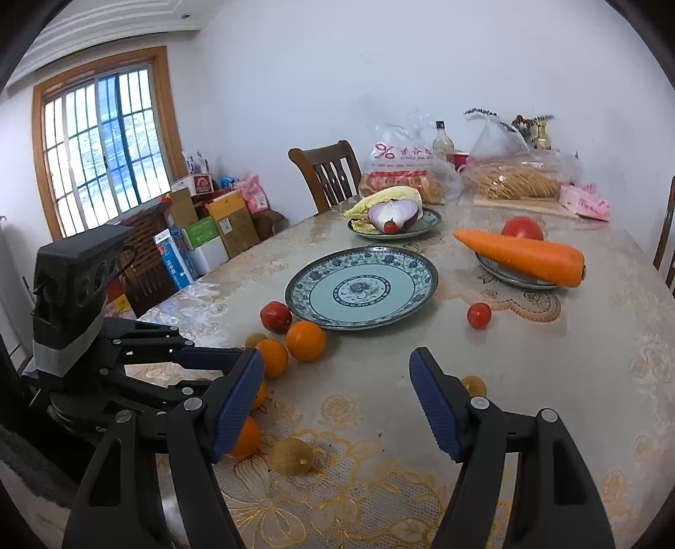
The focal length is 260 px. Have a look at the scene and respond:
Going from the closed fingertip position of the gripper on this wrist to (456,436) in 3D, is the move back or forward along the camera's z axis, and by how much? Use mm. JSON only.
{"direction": "back", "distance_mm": 71}

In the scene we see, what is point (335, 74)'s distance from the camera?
3.493 ft

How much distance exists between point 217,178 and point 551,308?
7.560 ft

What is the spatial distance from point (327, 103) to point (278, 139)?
446mm

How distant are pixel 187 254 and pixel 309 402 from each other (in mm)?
1658

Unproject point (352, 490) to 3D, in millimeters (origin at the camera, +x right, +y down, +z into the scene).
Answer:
(9, 125, 121)

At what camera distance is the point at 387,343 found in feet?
0.752

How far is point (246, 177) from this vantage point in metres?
1.734

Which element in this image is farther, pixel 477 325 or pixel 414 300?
pixel 414 300

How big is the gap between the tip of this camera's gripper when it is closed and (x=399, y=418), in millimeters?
78

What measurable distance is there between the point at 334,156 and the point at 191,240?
109.2 centimetres

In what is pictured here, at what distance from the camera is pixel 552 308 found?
20.9 cm

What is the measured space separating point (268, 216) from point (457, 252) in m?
1.629

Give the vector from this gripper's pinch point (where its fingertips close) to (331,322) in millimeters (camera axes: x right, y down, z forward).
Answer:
(-8, 2, 126)

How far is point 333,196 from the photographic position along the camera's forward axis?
3.259 feet

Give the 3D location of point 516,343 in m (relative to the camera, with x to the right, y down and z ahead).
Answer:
(0.160, 0.053, 0.189)

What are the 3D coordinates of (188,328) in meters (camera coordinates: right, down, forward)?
(-0.204, 0.061, 0.307)

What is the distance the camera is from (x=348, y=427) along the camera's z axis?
0.163 m

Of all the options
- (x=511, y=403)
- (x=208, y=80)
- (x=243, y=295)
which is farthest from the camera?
(x=208, y=80)

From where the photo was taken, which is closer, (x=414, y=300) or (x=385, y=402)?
(x=385, y=402)

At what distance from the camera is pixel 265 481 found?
0.131 metres

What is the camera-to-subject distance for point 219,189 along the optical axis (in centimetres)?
192.8

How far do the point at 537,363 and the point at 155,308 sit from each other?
21.15 inches

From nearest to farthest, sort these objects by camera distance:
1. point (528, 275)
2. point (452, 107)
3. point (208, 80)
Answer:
point (528, 275), point (452, 107), point (208, 80)

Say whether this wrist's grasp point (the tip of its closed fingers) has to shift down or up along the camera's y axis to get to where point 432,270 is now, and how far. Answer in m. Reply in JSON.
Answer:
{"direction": "up", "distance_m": 0.051}

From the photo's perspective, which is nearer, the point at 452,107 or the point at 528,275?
the point at 528,275

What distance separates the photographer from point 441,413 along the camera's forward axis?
71 millimetres
